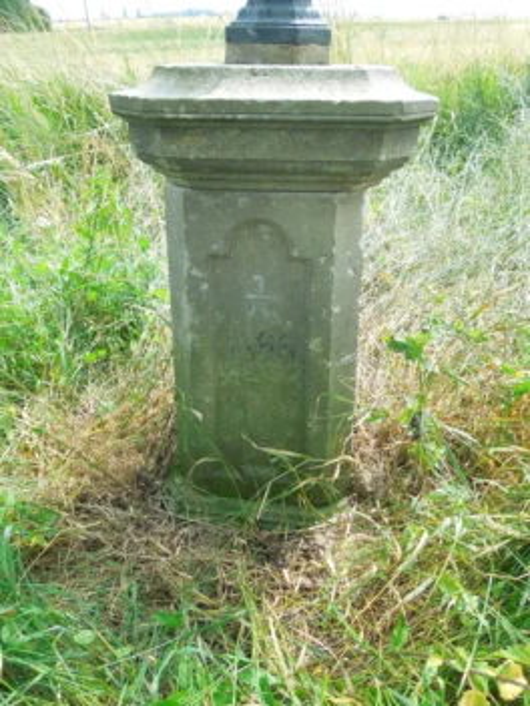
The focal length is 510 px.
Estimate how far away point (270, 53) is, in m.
1.301
